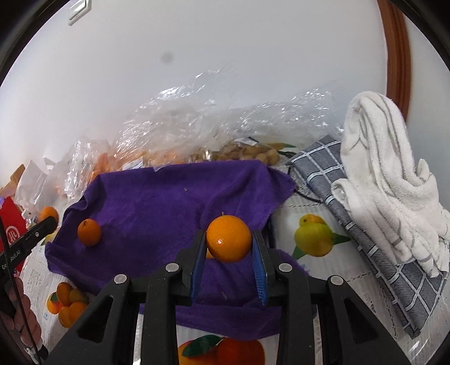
[request] For my lab report, what is the width of the round orange @ x=228, y=236? (in centimetres) Tell me briefly.
[reply] Maybe 2.9 cm.
[request] how far away is the purple towel @ x=149, y=214 from the camera in this shot
(in centimetres) Tell me briefly.
[reply] Estimated at 23.7 cm.
[request] I'd like the distance from the camera to the grey checked cloth @ x=321, y=169. (in centimetres) Tell me briefly.
[reply] It's 22.3 cm away.
